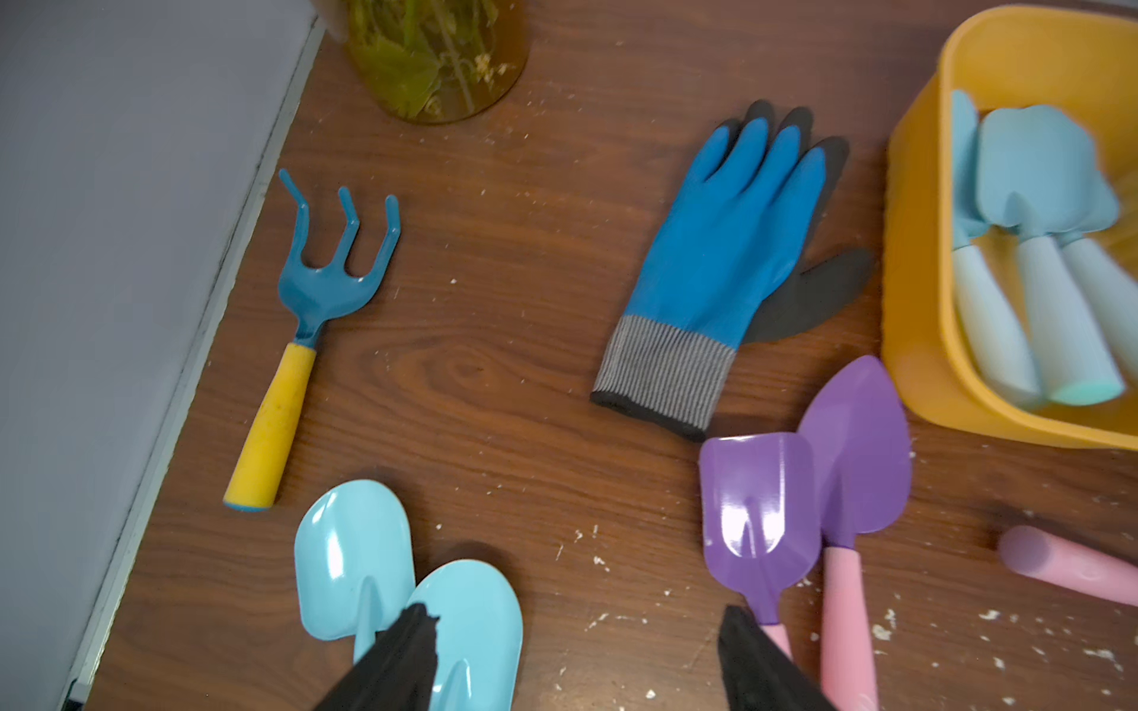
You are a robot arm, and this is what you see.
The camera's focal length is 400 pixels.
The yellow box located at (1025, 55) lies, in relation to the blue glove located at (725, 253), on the right side of it in the image.
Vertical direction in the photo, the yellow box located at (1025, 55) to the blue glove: down.
